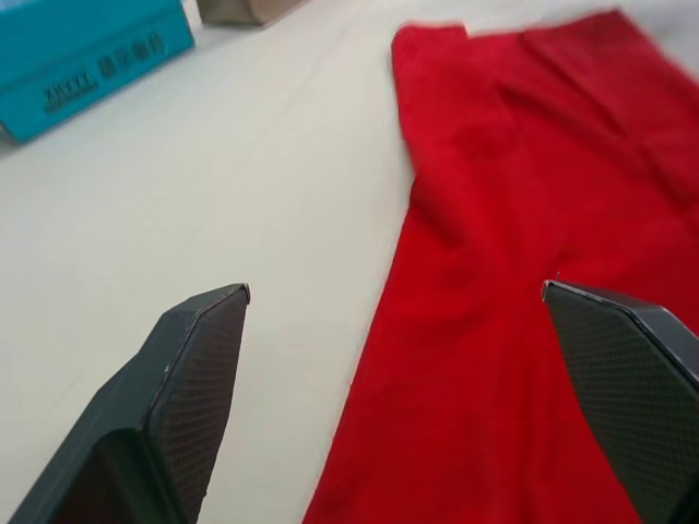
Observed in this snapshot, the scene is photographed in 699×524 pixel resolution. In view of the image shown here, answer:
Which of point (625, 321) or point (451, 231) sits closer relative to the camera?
point (625, 321)

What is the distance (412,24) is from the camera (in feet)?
1.348

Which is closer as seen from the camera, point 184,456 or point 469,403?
point 184,456

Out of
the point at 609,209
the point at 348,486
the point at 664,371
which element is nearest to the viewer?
the point at 664,371

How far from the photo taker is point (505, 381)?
0.159 metres

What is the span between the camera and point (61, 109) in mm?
393

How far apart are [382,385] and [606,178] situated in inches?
6.74

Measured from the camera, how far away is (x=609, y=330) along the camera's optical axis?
0.075 meters

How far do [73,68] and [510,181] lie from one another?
39.6 cm

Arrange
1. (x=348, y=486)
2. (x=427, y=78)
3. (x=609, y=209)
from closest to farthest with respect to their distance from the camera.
1. (x=348, y=486)
2. (x=609, y=209)
3. (x=427, y=78)

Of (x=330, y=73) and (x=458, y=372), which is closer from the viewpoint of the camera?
(x=458, y=372)

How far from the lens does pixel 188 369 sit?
0.213 feet

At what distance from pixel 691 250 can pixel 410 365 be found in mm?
135

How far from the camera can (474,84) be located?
30.8cm

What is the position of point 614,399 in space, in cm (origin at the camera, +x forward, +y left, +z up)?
(7.4, -4.6, -2.4)

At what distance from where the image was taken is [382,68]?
381mm

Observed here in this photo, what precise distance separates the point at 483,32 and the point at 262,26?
246mm

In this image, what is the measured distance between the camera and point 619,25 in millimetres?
345

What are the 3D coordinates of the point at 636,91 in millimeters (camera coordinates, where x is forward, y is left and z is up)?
(282, -191, 112)

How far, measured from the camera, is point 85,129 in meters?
0.393

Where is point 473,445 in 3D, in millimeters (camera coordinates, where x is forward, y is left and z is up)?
(143, -42, -62)

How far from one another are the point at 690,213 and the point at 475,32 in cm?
27.7

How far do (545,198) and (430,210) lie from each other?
6.2cm
